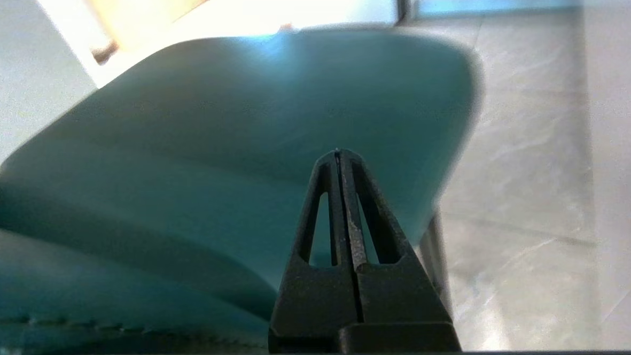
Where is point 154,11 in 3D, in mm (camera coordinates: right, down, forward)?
(-1144, -1175, 2403)

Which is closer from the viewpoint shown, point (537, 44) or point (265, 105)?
point (265, 105)

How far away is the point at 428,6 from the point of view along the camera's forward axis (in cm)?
169.5

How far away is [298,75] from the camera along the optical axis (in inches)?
12.84

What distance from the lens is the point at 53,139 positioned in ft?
1.071

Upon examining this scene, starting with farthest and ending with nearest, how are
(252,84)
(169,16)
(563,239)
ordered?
1. (169,16)
2. (563,239)
3. (252,84)

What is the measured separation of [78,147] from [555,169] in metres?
1.055

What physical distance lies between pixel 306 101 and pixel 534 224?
77.2cm

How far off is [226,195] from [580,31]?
1.675m

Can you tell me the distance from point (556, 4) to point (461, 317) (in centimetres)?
145.2

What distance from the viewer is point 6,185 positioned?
0.949ft

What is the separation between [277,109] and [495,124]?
3.325ft

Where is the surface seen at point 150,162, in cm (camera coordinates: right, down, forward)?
(-13.4, -1.2, 27.7)

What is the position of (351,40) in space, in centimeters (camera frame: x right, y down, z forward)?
(3.6, -13.9, 34.8)

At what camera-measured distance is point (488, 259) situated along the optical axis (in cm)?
79.1

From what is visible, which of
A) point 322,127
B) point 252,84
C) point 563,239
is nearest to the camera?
point 322,127

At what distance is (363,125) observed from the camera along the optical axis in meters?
0.254

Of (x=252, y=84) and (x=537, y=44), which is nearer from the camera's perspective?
(x=252, y=84)

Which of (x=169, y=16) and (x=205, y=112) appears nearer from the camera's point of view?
(x=205, y=112)

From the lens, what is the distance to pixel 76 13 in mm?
1933

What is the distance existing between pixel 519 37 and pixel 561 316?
119.2 cm

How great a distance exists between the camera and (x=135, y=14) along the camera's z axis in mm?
2303

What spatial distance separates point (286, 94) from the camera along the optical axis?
1.008 feet
